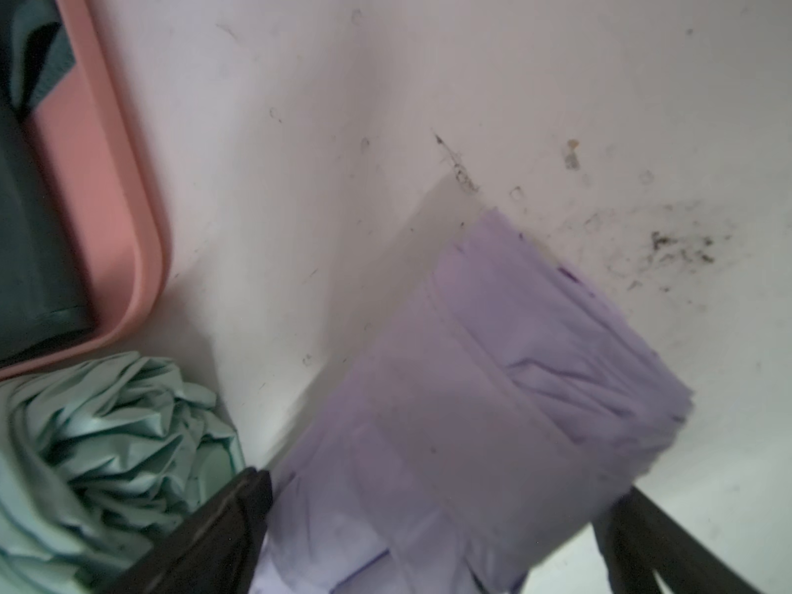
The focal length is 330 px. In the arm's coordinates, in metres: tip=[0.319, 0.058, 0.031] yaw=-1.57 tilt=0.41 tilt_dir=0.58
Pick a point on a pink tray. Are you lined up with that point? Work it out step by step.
Pink tray: pixel (78, 137)
Going straight down, the gripper lands at: (427, 483)
Gap right in the picture ≈ -0.146 m
Gap up in the picture ≈ 0.103 m
Picture right, in the arm's axes = (cos(yaw), sin(yaw)) = (cos(-1.57), sin(-1.57)) = (0.001, -1.000)
Picture up, in the arm's axes = (-sin(yaw), cos(yaw)) = (1.000, 0.001)
Move = gap right × picture right + gap up × picture up = -0.146 × (0.001, -1.000) + 0.103 × (1.000, 0.001) = (0.103, 0.146) m
New position = tip + move = (0.319, 0.058) + (0.103, 0.146) = (0.422, 0.204) m
Length of the move = √(0.103² + 0.146²) = 0.179 m
Lined up (within 0.02 m)? 0.179 ≥ 0.02, so no
